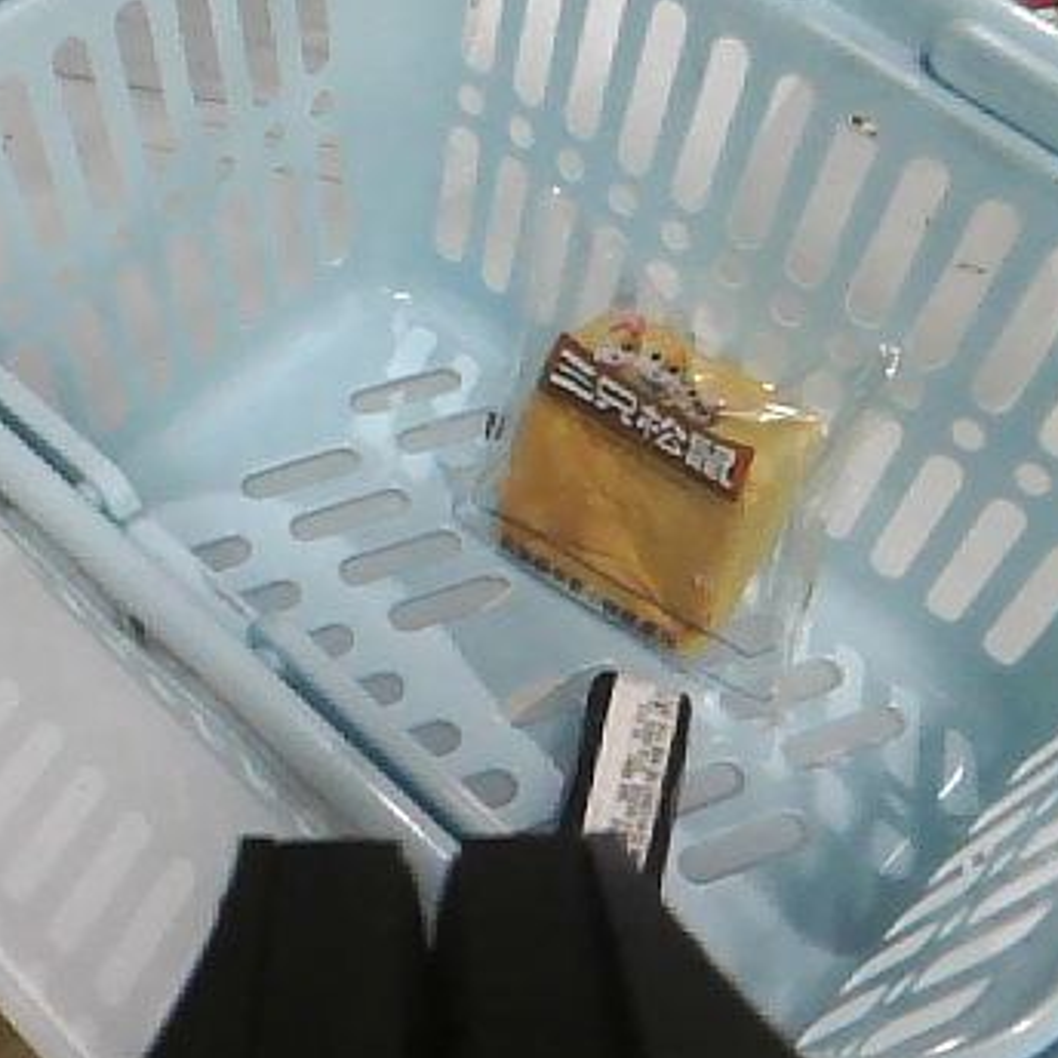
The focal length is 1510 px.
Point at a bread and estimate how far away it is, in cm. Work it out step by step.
Location: (656, 484)
Opposite edges: (527, 403), (773, 549)
Apparent size = sqrt((773 - 527)**2 + (549 - 403)**2) = 286 px
Real size ~ 7.8 cm
Depth = focal length * real size / apparent size = 1510 * 7.8 / 286 = 41.2 cm
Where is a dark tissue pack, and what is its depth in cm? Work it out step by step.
Location: (635, 751)
Opposite edges: (576, 760), (681, 784)
Apparent size = sqrt((681 - 576)**2 + (784 - 760)**2) = 108 px
Real size ~ 2.6 cm
Depth = focal length * real size / apparent size = 1510 * 2.6 / 108 = 36.4 cm
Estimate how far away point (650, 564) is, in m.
0.425
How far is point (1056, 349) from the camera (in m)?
0.351
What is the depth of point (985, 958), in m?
0.266
